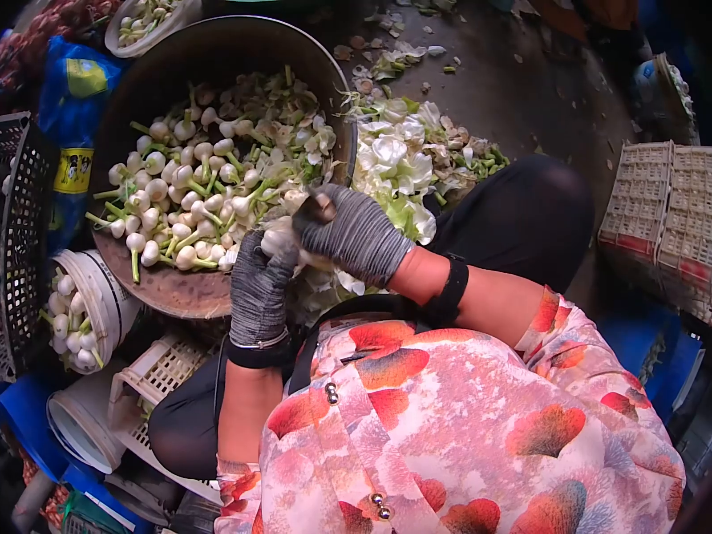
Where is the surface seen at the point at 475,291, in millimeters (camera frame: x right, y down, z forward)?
(116, 23, 247)

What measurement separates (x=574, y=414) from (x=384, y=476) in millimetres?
134

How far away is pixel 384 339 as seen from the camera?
27.6 centimetres

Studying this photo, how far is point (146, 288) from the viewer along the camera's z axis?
1.539ft

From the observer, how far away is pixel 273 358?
0.959ft

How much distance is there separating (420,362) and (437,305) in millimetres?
82

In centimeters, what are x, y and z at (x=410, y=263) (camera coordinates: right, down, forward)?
(5.2, -0.4, 25.5)

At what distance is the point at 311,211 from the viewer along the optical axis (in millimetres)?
259

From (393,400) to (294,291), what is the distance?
0.437 m

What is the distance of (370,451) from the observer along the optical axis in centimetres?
15.4

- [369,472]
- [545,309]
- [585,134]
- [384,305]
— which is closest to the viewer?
[369,472]

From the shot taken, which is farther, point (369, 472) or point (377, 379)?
point (377, 379)

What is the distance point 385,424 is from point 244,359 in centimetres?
16.9

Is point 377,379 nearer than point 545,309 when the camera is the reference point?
Yes

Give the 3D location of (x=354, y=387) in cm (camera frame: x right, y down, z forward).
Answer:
(0.0, 9.4, 20.0)

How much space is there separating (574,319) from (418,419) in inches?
8.00

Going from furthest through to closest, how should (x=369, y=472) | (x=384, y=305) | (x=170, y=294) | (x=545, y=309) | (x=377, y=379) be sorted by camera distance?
(x=170, y=294) > (x=384, y=305) > (x=545, y=309) > (x=377, y=379) > (x=369, y=472)

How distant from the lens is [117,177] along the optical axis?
43.0 cm

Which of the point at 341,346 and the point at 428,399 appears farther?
the point at 341,346

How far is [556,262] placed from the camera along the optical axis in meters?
0.261

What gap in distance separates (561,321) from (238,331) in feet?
1.109

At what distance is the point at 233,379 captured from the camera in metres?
0.266

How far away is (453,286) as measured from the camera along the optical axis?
0.253 meters
